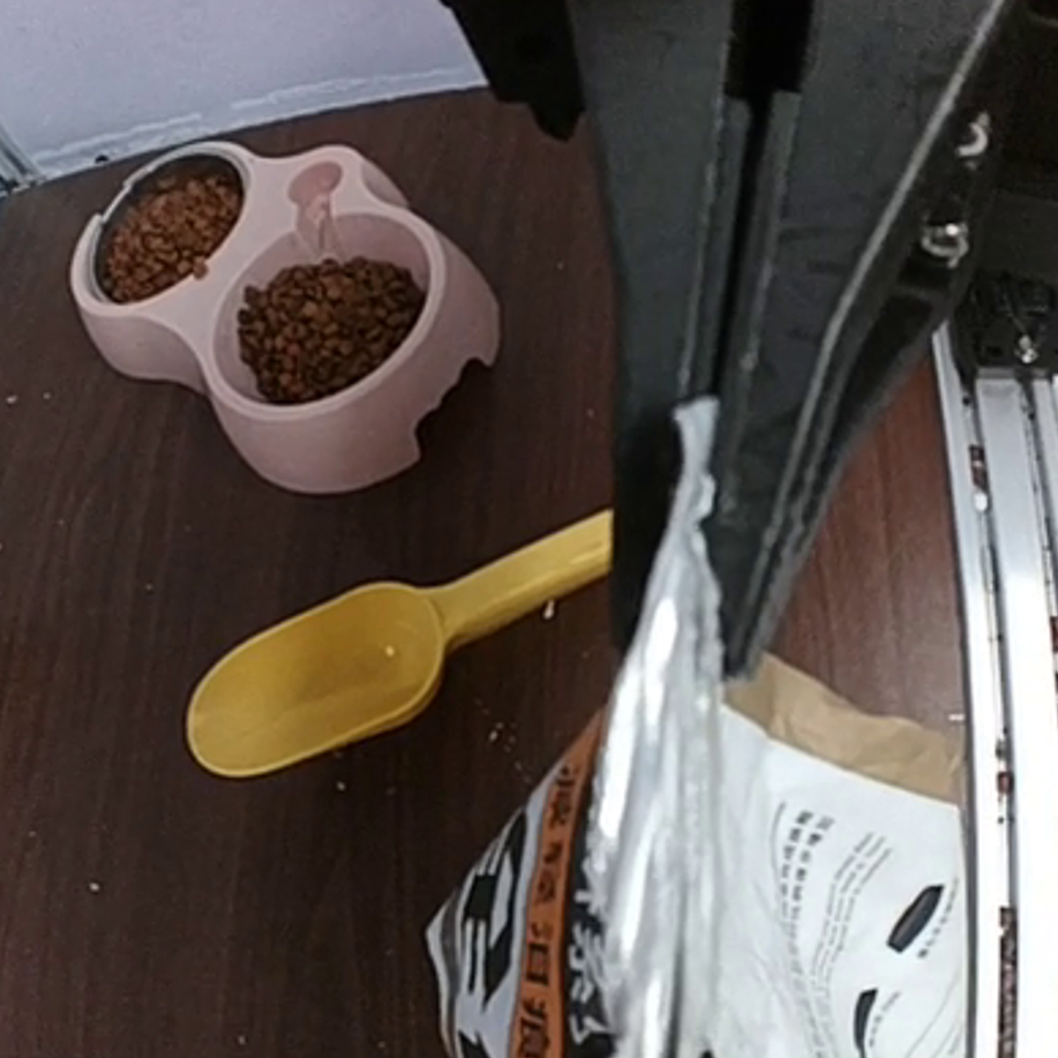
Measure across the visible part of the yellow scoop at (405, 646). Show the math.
Real size ≈ 5.4 cm
Edge pixels: (381, 585), (428, 701)
Apparent size = √((428 − 381)² + (701 − 585)²) = 125 px
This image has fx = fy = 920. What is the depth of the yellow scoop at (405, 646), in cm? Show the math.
Distance from the camera = focal length × real size / apparent size = 920 × 5.4 / 125 = 39.7 cm
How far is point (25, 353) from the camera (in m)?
0.522
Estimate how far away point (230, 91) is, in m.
0.598
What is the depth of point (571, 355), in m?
0.454
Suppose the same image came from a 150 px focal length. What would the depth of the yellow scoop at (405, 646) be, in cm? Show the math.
Distance from the camera = focal length × real size / apparent size = 150 × 5.4 / 125 = 6.5 cm
